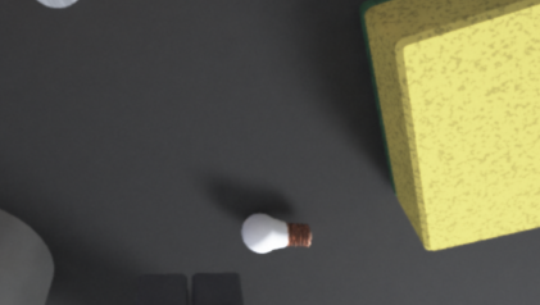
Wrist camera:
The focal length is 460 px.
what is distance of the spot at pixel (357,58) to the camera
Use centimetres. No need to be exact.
20 centimetres
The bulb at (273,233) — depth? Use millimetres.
238 millimetres
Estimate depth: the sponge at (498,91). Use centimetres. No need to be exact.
17 centimetres
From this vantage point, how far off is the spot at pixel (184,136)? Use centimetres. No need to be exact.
21 centimetres
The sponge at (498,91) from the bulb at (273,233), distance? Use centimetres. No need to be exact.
12 centimetres
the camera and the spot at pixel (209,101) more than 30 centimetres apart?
no
